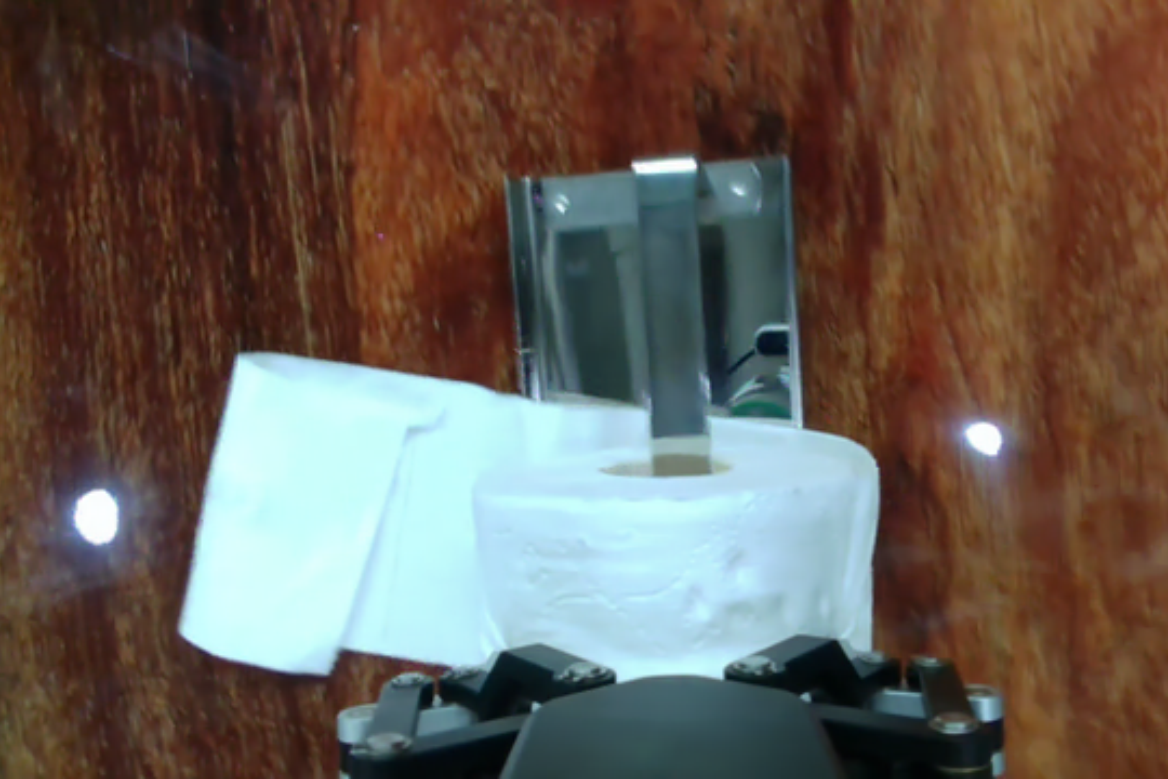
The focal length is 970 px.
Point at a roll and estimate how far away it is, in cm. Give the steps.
Pixel: (673, 539)
Edge pixels: (477, 537), (872, 555)
Apparent size = √((872 − 477)² + (555 − 537)²) = 395 px
Actual size ≈ 9.5 cm
Distance = focal length × actual size ÷ apparent size = 970 × 9.5 ÷ 395 = 23.3 cm
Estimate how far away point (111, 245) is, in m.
0.365
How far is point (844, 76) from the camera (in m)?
0.361
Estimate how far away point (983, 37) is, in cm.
36.1
